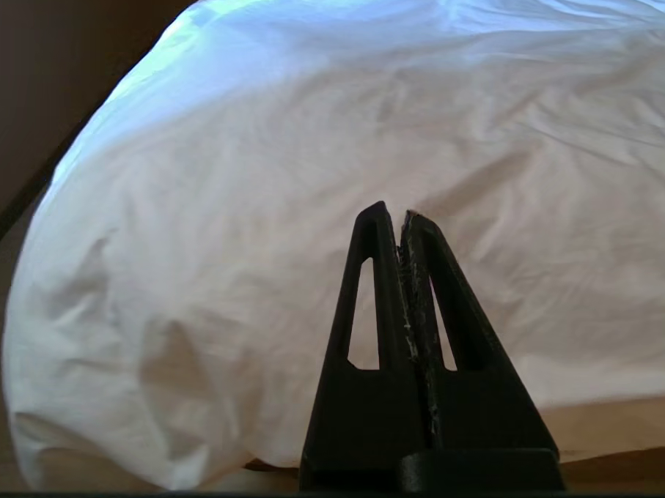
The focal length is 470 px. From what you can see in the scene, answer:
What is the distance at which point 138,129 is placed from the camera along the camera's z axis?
441mm

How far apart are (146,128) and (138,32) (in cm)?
199.3

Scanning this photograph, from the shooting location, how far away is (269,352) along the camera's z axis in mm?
321

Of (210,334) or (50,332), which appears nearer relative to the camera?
(210,334)

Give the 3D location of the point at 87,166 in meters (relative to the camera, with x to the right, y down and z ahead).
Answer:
(-0.219, -0.074, 0.439)

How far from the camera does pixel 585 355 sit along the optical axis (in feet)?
1.037

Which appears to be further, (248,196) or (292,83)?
(292,83)

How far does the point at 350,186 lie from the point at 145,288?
16.5cm

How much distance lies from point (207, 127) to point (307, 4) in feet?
1.168

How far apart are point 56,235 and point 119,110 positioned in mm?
151

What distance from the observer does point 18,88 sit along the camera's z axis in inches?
55.41

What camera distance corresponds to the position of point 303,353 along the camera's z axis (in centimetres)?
32.1

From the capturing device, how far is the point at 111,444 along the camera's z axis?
14.81 inches

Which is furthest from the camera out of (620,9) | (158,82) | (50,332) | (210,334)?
(620,9)

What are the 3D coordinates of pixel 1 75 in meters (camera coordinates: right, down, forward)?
(-0.900, -0.474, 1.340)

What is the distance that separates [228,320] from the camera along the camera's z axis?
0.326 m

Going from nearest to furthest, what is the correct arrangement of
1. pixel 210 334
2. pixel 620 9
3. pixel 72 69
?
pixel 210 334, pixel 620 9, pixel 72 69

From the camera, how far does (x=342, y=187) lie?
0.353 m

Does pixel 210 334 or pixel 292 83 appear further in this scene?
pixel 292 83

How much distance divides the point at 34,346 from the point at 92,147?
18.5 centimetres

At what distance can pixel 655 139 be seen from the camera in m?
0.358

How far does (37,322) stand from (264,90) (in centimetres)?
27.3

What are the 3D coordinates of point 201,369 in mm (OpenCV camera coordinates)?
(-92, 85, 341)
